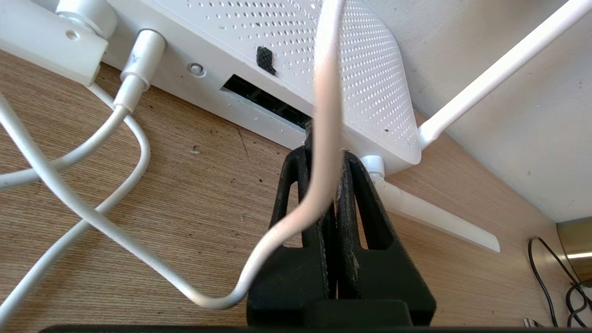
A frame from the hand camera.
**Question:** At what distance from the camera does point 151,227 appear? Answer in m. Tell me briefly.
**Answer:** 0.110 meters from the camera.

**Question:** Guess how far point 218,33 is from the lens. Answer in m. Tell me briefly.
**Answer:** I'd estimate 0.112 meters.

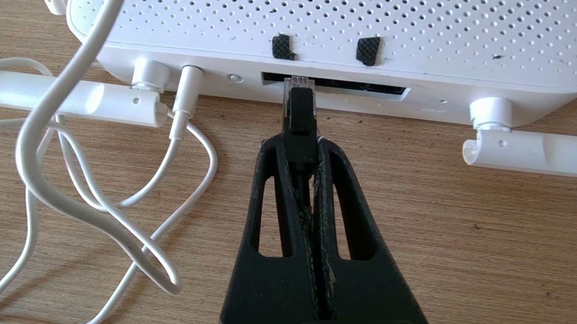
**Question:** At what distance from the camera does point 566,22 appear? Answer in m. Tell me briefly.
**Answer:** 0.131 meters from the camera.

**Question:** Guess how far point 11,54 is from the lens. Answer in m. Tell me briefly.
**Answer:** I'd estimate 0.168 meters.

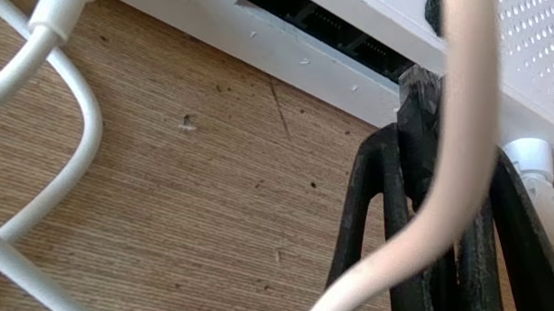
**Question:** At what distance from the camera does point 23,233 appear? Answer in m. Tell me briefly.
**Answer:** 0.113 meters from the camera.

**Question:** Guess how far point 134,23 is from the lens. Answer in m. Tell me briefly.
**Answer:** I'd estimate 0.141 meters.

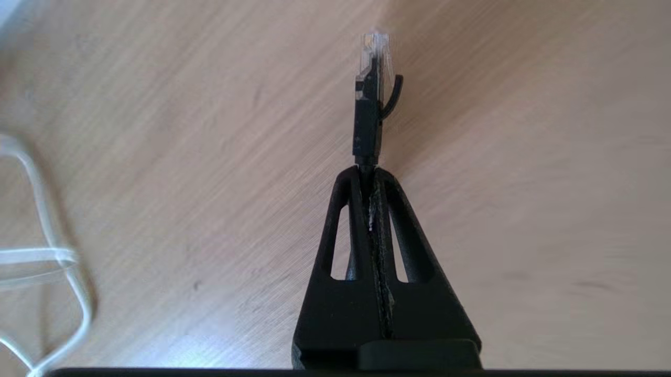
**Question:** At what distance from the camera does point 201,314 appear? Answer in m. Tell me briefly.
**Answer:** 0.166 meters from the camera.

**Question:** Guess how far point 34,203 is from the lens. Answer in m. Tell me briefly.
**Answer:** I'd estimate 0.166 meters.

